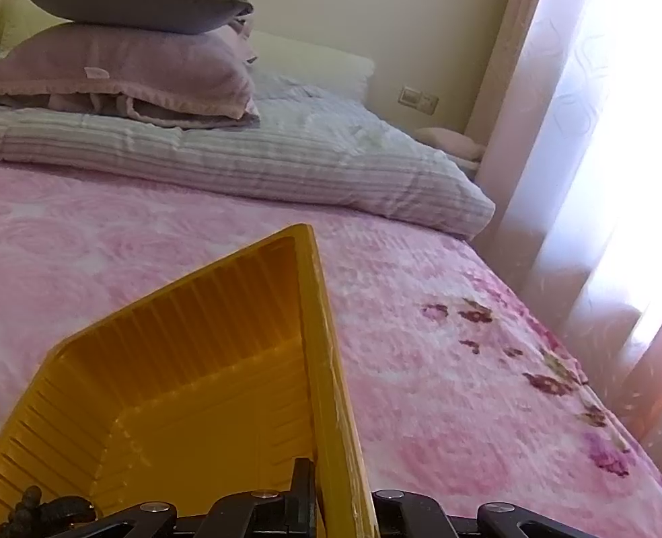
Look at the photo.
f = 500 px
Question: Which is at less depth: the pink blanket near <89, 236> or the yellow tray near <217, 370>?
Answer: The yellow tray.

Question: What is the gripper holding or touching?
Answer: The side of a yellow plastic tray

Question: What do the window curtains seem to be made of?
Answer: Thin, sheer fabric

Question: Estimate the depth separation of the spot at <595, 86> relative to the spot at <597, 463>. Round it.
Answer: 98 centimeters.

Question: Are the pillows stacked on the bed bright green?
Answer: No, the stacked pillows are dusky pink and dark grey.

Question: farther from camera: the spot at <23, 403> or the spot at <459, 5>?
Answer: The spot at <459, 5>.

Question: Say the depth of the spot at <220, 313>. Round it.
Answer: 30 centimeters.

